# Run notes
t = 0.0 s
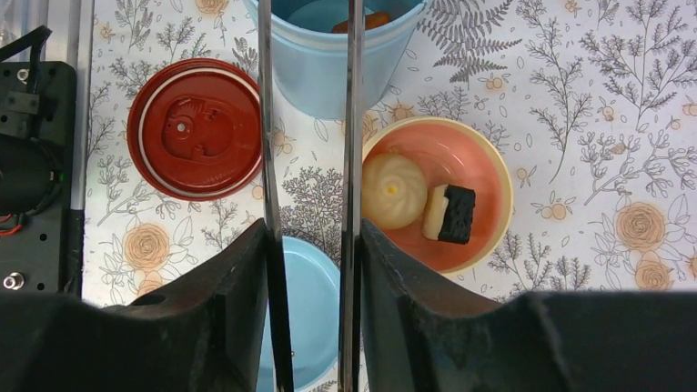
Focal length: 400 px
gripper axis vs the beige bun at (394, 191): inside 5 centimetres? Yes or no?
No.
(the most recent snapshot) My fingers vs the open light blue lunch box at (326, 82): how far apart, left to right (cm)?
right by 0.8
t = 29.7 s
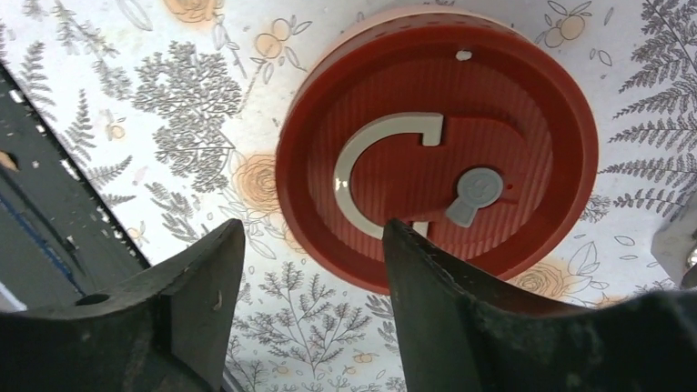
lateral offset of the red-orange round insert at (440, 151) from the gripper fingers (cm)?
right by 4.5
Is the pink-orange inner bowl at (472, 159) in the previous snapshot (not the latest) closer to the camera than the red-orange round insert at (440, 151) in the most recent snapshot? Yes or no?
No.
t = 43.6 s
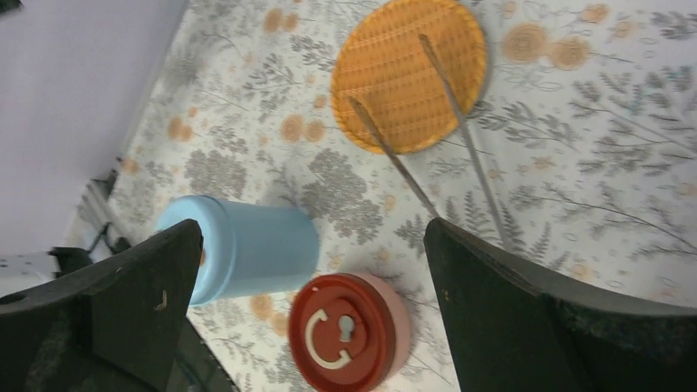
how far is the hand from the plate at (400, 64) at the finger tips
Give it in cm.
33.9
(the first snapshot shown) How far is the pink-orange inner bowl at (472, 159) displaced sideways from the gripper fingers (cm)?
right by 12.0
